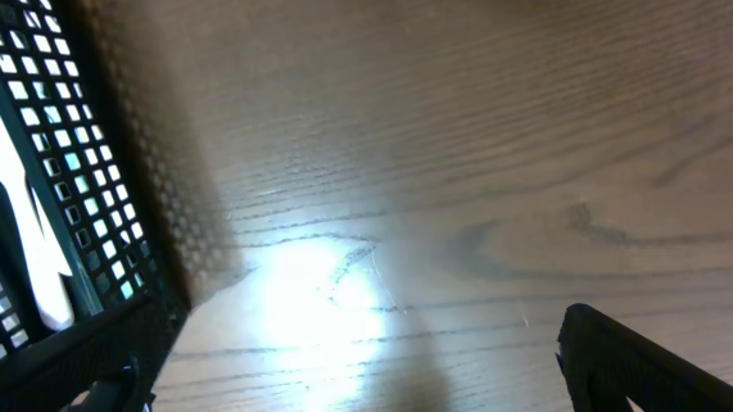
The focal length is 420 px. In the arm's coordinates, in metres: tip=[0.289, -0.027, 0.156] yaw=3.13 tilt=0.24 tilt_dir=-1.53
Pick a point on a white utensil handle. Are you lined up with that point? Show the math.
White utensil handle: at (46, 281)
Going straight down, the gripper lands at: (366, 183)
Gap right in the image ≈ -0.209 m
Gap up in the image ≈ -0.066 m
Image right, in the arm's axes = (cos(yaw), sin(yaw)) = (cos(3.13), sin(3.13)) = (-1.000, 0.012)
Image up, in the arm's axes = (-sin(yaw), cos(yaw)) = (-0.012, -1.000)
Move = gap right × image right + gap up × image up = -0.209 × (-1.000, 0.012) + (-0.066) × (-0.012, -1.000) = (0.210, 0.063) m
Goal = tip + move = (0.289, -0.027) + (0.210, 0.063) = (0.499, 0.036) m
Distance to move = √(0.210² + 0.063²) = 0.219 m
Lined up (within 0.02 m)? 0.219 ≥ 0.02, so no
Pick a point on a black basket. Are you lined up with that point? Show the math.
Black basket: at (23, 53)
Going straight down, the gripper lands at: (366, 183)
Gap right in the image ≈ -0.162 m
Gap up in the image ≈ 0.073 m
Image right, in the arm's axes = (cos(yaw), sin(yaw)) = (cos(3.13), sin(3.13)) = (-1.000, 0.012)
Image up, in the arm's axes = (-sin(yaw), cos(yaw)) = (-0.012, -1.000)
Move = gap right × image right + gap up × image up = -0.162 × (-1.000, 0.012) + 0.073 × (-0.012, -1.000) = (0.161, -0.075) m
Goal = tip + move = (0.289, -0.027) + (0.161, -0.075) = (0.450, -0.102) m
Distance to move = √(0.161² + (-0.075)²) = 0.178 m
Lined up (within 0.02 m)? 0.178 ≥ 0.02, so no
